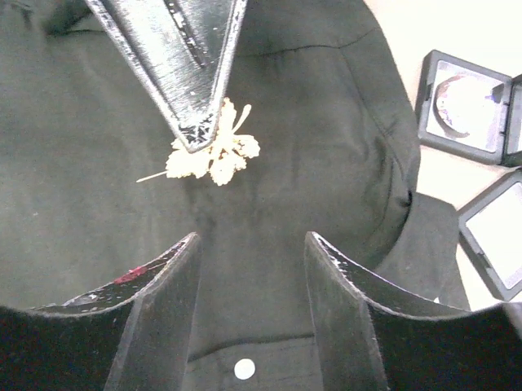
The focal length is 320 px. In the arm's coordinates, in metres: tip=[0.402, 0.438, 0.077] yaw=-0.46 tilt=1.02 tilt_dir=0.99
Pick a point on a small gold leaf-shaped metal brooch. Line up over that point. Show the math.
Small gold leaf-shaped metal brooch: at (214, 155)
Spot straight below the gripper: (237, 241)
Offset right in the picture: about -0.020 m
Offset up in the picture: about 0.039 m
Picture right, in the arm's axes = (cos(yaw), sin(yaw)) = (cos(-0.46), sin(-0.46)) = (0.896, -0.444)
Picture up, in the arm's axes = (-sin(yaw), cos(yaw)) = (0.444, 0.896)
Move = offset right * picture right + offset up * picture up = -0.020 * (0.896, -0.444) + 0.039 * (0.444, 0.896) = (-0.001, 0.044) m
New position = tip + move = (0.402, 0.438) + (-0.001, 0.044) = (0.401, 0.482) m
Distance to move = sqrt((-0.001)^2 + 0.044^2) = 0.044 m
Lined up before moving (within 0.02 m)? 0.044 >= 0.02, so no
